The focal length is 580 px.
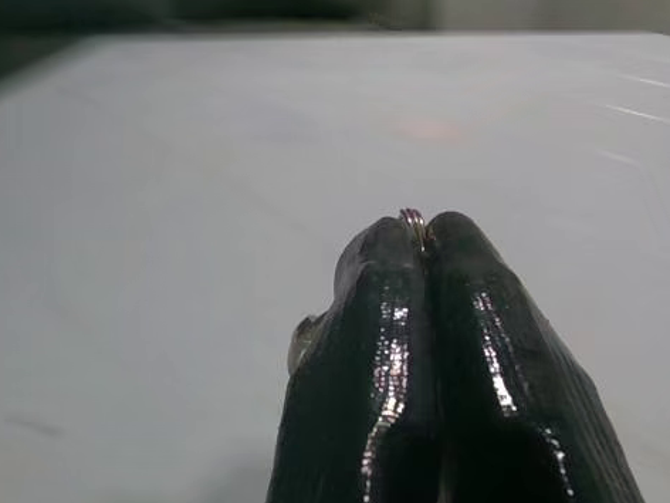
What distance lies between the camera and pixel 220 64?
722 mm

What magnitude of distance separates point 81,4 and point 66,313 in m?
0.80

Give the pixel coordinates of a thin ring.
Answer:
(410, 219)

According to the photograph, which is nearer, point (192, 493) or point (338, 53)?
point (192, 493)

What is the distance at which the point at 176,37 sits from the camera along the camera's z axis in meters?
0.84

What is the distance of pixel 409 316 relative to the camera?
69 mm

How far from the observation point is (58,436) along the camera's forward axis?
0.18m

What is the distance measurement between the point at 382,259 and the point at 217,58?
2.355 ft

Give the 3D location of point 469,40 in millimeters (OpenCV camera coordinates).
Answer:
(188, -294, 771)

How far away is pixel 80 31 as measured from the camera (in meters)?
0.88

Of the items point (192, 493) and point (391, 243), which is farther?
point (192, 493)

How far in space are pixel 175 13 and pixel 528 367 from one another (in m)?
0.94

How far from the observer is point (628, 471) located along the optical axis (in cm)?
6.1

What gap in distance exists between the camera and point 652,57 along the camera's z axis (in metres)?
0.75

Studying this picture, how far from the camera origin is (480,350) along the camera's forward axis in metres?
0.06

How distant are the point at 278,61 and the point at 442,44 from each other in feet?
0.74

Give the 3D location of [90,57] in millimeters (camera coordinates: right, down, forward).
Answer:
(-323, -257, 758)

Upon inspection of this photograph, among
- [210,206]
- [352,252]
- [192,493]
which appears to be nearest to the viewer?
[352,252]
